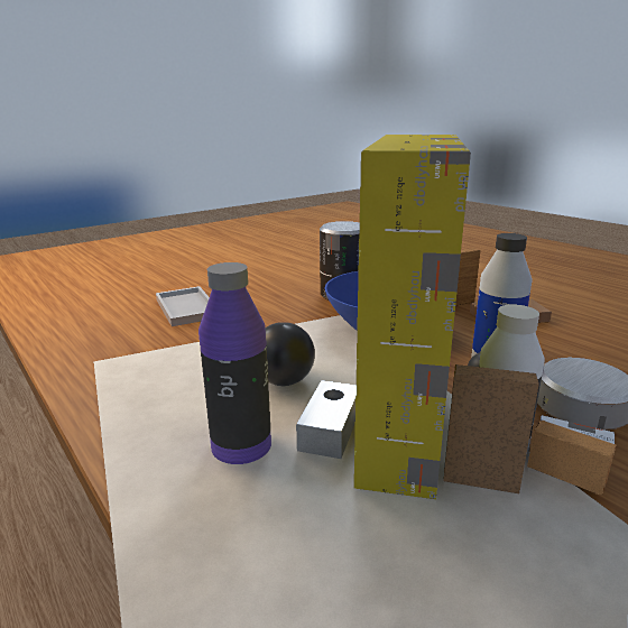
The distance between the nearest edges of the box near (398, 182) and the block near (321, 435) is 0.9 cm.
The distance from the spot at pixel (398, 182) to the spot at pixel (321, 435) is 22.1 cm.
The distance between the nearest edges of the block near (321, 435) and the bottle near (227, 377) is 2.3 cm.
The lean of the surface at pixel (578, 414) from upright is 0°.
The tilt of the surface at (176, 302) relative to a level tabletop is 1°.
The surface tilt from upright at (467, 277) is 0°.
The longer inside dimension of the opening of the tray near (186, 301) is 10.6 cm.
